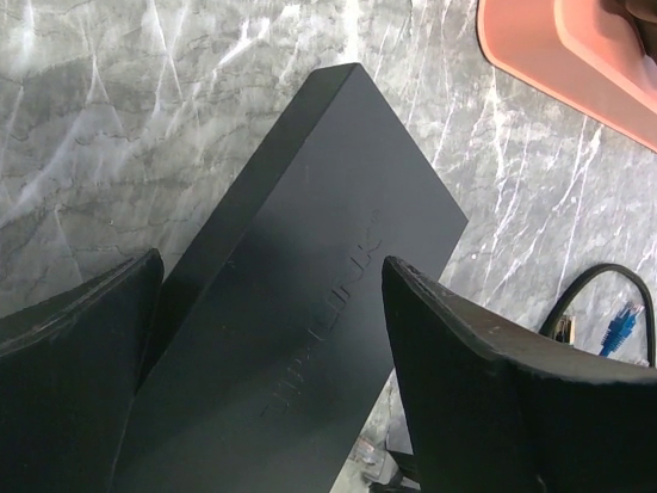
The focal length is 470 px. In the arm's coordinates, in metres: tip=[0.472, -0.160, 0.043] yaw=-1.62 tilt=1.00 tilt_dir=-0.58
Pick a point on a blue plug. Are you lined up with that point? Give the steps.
Blue plug: at (620, 326)
Where the gripper would land if it went straight down: (268, 265)
Gap right in the picture: about 0.342 m
Gap up in the picture: about -0.085 m
Picture right, in the arm's axes = (cos(yaw), sin(yaw)) = (cos(-1.62), sin(-1.62)) = (-0.049, -0.999)
Picture up, in the arm's axes = (-sin(yaw), cos(yaw)) = (0.999, -0.049)
Move = gap right * picture right + gap up * picture up = 0.342 * (-0.049, -0.999) + (-0.085) * (0.999, -0.049) = (-0.102, -0.337) m
New position = tip + move = (0.472, -0.160) + (-0.102, -0.337) = (0.370, -0.497) m
Distance to move = sqrt((-0.102)^2 + (-0.337)^2) = 0.352 m
Lined up (within 0.02 m)? 0.352 >= 0.02, so no
